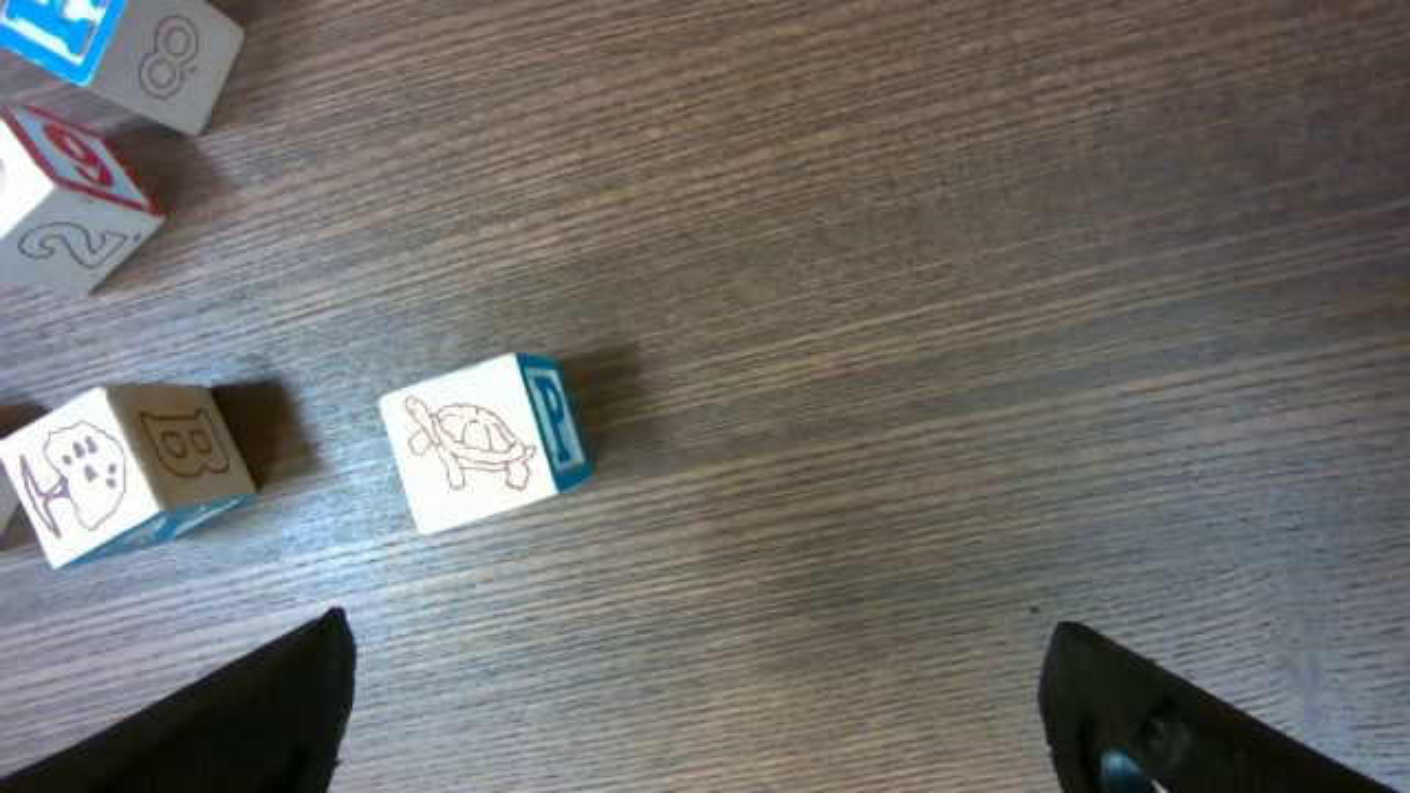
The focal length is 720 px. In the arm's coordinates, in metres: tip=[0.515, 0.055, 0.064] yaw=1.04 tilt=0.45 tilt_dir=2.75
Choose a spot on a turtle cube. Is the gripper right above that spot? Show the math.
Turtle cube: at (481, 421)
Where the gripper would land: (720, 549)
Error right in the picture: about -0.047 m
Error up in the picture: about 0.030 m
Picture right, in the arm's axes = (cos(yaw), sin(yaw)) = (cos(1.04), sin(1.04)) = (0.506, 0.862)
Picture up, in the arm's axes = (-sin(yaw), cos(yaw)) = (-0.862, 0.506)
Move = error right * picture right + error up * picture up = -0.047 * (0.506, 0.862) + 0.030 * (-0.862, 0.506) = (-0.050, -0.025) m
New position = tip + move = (0.515, 0.055) + (-0.050, -0.025) = (0.465, 0.030) m
Distance to move = sqrt((-0.050)^2 + (-0.025)^2) = 0.056 m
Lined up (within 0.02 m)? 0.056 >= 0.02, so no
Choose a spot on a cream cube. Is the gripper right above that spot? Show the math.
Cream cube: at (124, 465)
Where the gripper would land: (720, 549)
Error right in the picture: about -0.126 m
Error up in the picture: about 0.020 m
Picture right, in the arm's axes = (cos(yaw), sin(yaw)) = (cos(1.04), sin(1.04)) = (0.506, 0.862)
Picture up, in the arm's axes = (-sin(yaw), cos(yaw)) = (-0.862, 0.506)
Move = error right * picture right + error up * picture up = -0.126 * (0.506, 0.862) + 0.020 * (-0.862, 0.506) = (-0.081, -0.098) m
New position = tip + move = (0.515, 0.055) + (-0.081, -0.098) = (0.434, -0.043) m
Distance to move = sqrt((-0.081)^2 + (-0.098)^2) = 0.127 m
Lined up (within 0.02 m)? 0.127 >= 0.02, so no
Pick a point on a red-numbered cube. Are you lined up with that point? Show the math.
Red-numbered cube: at (80, 216)
Where the gripper would land: (720, 549)
Error right in the picture: about -0.148 m
Error up in the picture: about 0.076 m
Picture right, in the arm's axes = (cos(yaw), sin(yaw)) = (cos(1.04), sin(1.04)) = (0.506, 0.862)
Picture up, in the arm's axes = (-sin(yaw), cos(yaw)) = (-0.862, 0.506)
Move = error right * picture right + error up * picture up = -0.148 * (0.506, 0.862) + 0.076 * (-0.862, 0.506) = (-0.140, -0.089) m
New position = tip + move = (0.515, 0.055) + (-0.140, -0.089) = (0.375, -0.034) m
Distance to move = sqrt((-0.140)^2 + (-0.089)^2) = 0.166 m
Lined up (within 0.02 m)? 0.166 >= 0.02, so no
